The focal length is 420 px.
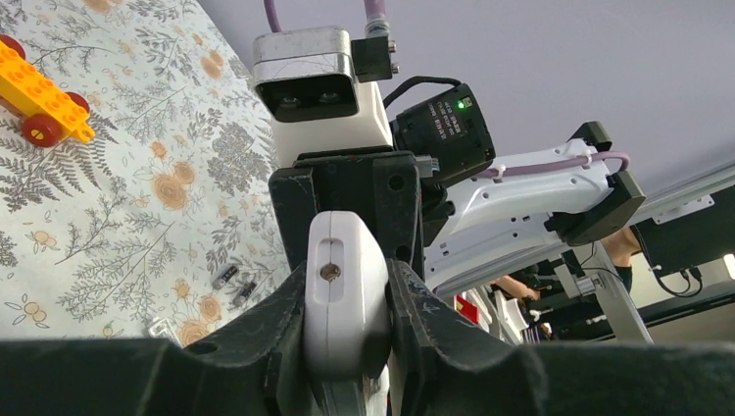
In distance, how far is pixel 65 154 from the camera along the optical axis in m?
0.389

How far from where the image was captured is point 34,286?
1.041ft

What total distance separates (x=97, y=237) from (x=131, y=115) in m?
0.172

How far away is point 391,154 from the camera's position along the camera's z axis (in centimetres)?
20.0

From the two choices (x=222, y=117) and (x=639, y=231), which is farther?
(x=639, y=231)

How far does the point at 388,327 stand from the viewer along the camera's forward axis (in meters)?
0.110

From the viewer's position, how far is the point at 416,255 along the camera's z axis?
21.6cm

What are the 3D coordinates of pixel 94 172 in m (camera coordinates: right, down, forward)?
(-0.267, -0.035, 0.407)

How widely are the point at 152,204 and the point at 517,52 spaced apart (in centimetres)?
62.4

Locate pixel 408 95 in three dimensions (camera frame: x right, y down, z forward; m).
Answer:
(0.075, -0.207, 0.784)

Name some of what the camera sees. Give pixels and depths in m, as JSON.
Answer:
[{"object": "batteries", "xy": [227, 277], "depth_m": 0.492}, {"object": "remote", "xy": [343, 300], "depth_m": 0.100}]

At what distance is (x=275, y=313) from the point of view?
0.307 ft

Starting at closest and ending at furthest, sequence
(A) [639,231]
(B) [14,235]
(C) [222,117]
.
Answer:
(B) [14,235] < (C) [222,117] < (A) [639,231]

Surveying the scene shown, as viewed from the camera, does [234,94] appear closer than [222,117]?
No

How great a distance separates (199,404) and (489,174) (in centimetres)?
35.2

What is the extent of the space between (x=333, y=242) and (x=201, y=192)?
460 millimetres

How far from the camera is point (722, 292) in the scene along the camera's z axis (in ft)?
13.259

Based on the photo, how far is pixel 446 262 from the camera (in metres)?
0.524
